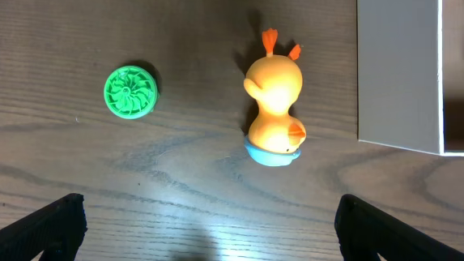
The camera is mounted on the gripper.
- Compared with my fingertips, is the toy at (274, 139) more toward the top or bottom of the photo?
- top
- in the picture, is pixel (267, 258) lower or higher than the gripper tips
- lower
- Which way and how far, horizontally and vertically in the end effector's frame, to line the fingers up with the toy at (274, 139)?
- 5.9 cm right and 4.9 cm down
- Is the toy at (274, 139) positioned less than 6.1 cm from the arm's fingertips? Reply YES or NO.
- NO
